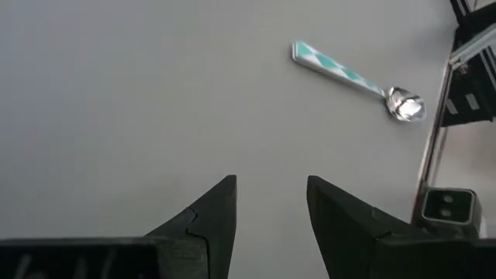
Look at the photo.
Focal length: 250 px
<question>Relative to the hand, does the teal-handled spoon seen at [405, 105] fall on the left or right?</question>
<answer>right</answer>
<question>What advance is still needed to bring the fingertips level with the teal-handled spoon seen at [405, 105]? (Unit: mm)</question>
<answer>183</answer>
